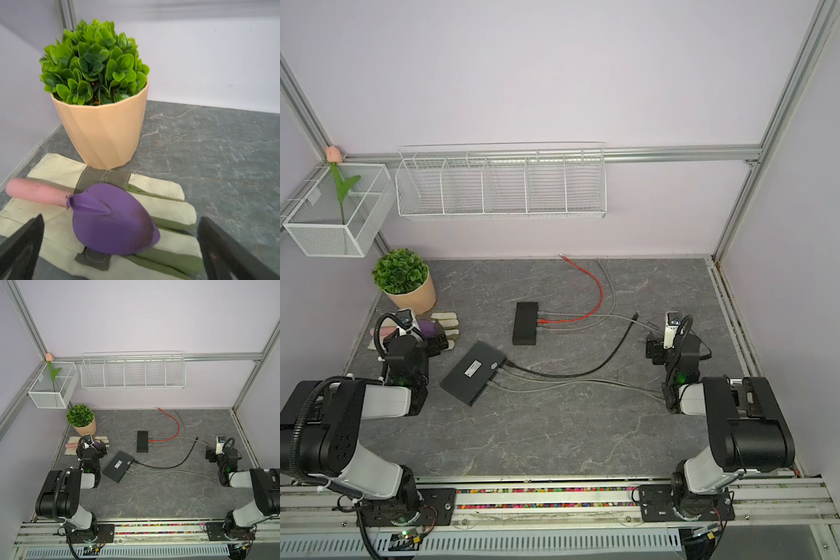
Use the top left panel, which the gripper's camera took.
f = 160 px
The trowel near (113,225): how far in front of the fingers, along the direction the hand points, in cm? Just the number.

5.4

